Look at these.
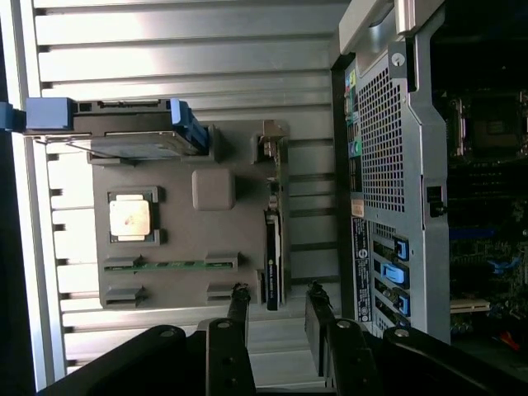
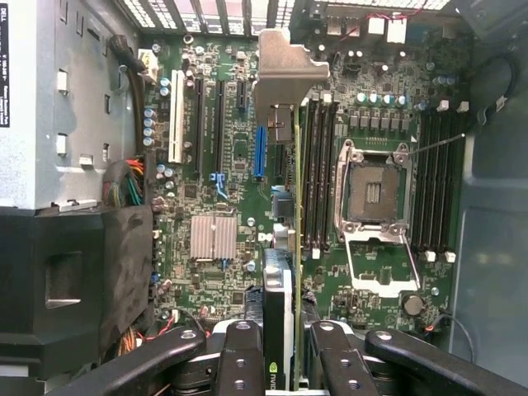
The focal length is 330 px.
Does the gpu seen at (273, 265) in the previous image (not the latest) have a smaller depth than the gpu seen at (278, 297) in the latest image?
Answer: No.
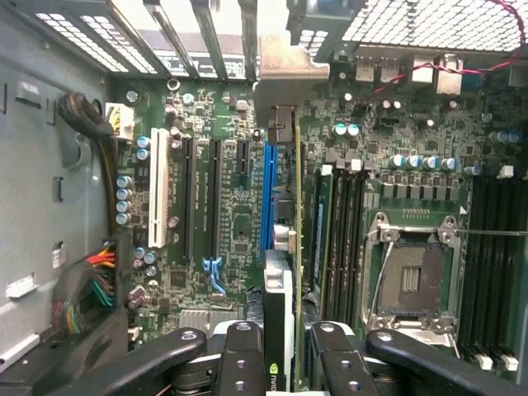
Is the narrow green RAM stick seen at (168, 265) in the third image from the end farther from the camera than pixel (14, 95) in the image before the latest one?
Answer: Yes.
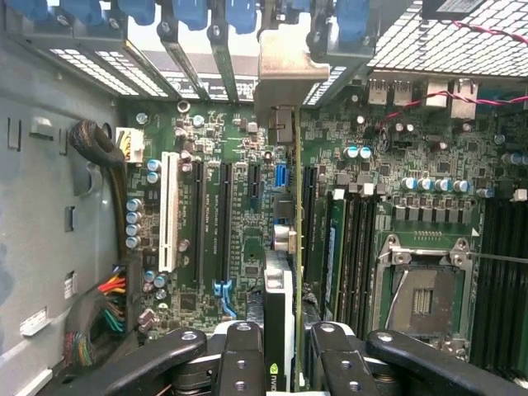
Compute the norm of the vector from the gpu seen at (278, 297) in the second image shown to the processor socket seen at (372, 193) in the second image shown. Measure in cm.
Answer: 23.4 centimetres.
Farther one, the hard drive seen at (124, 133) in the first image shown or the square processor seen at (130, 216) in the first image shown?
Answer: The square processor.
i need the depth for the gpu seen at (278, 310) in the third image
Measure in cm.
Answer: 12.1 centimetres.
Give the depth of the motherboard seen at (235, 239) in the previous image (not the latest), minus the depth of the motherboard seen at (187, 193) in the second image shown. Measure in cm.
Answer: -7.1 centimetres.
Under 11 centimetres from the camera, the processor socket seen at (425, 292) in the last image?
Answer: No.
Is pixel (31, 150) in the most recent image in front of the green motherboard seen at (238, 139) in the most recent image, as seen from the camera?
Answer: Yes.
